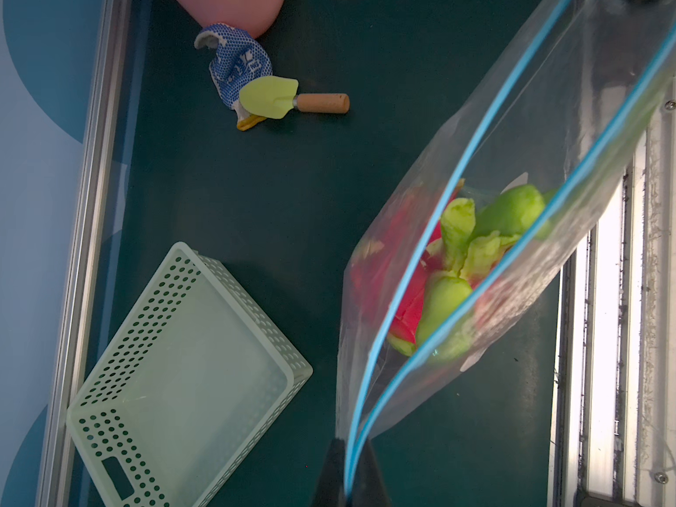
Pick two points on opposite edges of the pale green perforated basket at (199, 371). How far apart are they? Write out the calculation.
Physical size ≈ 24.6 cm
Opposite edges: (109, 343), (246, 454)
Apparent size = √((246 − 109)² + (454 − 343)²) = 176 px
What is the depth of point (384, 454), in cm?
36.9
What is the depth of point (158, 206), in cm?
52.9
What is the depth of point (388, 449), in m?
0.369
